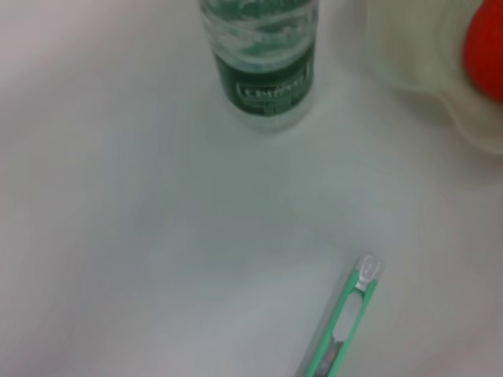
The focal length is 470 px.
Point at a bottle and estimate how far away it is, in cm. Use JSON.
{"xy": [263, 64], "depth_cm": 23.8}
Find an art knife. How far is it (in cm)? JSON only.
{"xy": [346, 322], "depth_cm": 27.7}
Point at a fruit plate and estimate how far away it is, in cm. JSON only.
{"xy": [416, 64], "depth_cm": 32.2}
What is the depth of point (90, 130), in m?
0.33
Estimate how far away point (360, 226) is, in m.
0.29
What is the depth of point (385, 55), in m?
0.33
